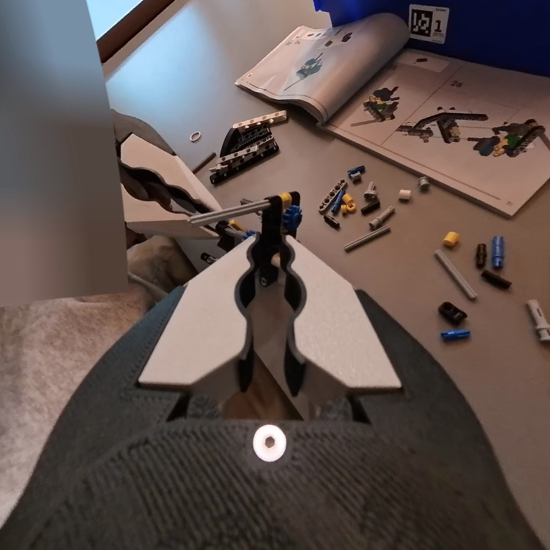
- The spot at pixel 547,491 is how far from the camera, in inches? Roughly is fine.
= 6
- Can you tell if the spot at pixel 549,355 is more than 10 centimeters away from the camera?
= Yes
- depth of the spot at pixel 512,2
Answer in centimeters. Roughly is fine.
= 19
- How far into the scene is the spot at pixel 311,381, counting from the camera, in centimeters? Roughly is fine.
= 7
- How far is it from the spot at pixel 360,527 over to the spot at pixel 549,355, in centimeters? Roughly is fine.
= 19
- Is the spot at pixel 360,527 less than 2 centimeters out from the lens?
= No
